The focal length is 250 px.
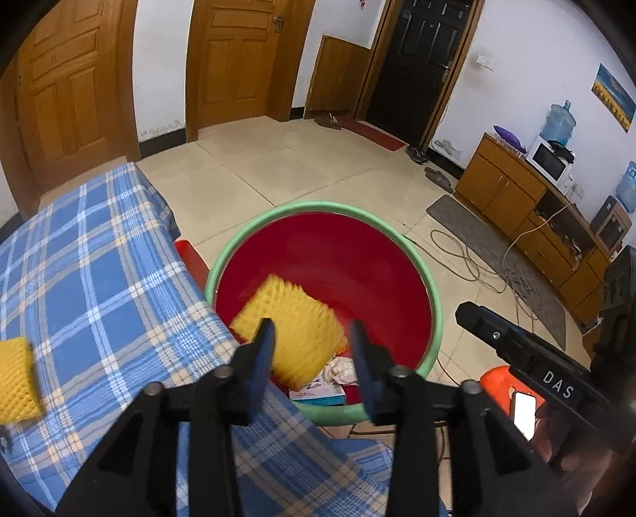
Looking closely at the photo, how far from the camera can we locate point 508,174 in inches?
47.15

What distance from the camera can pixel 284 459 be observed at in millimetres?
111

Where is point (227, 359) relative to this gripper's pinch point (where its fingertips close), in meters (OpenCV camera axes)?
(-0.058, 0.030, 0.016)

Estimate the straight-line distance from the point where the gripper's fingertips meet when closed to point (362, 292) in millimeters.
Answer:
251

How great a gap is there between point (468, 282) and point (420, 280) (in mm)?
1039

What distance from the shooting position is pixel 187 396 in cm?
6.7

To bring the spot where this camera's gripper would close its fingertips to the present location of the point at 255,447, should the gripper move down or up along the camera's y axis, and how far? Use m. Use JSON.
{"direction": "down", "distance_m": 0.076}

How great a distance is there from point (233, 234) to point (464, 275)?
113.1 cm

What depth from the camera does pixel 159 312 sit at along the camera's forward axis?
0.155 meters

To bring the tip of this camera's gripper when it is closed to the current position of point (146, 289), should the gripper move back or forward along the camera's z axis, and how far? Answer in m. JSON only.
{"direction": "forward", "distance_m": 0.033}

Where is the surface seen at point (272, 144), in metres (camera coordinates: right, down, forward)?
(-0.302, -0.840, 1.576)

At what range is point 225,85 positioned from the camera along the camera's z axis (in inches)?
57.89

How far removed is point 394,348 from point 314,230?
0.605 feet

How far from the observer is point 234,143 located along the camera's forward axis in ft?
4.943

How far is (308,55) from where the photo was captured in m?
1.523

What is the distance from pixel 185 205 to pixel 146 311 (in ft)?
3.468

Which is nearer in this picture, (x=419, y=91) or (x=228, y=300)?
(x=228, y=300)

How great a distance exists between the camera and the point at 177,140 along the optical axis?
53.05 inches

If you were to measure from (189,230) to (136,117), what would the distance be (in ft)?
3.083

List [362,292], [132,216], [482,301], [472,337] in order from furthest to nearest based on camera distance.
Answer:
[482,301] > [472,337] > [362,292] > [132,216]

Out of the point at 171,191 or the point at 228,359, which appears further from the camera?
the point at 171,191

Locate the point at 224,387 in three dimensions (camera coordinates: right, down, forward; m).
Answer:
(-0.030, 0.041, 0.068)

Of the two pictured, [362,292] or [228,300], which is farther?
[362,292]

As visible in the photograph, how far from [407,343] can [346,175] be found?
1373 millimetres

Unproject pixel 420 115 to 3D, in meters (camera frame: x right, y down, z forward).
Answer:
(1.067, -1.487, 1.980)

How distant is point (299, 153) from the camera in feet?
5.087

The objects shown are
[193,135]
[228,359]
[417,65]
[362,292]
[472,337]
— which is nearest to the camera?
[228,359]
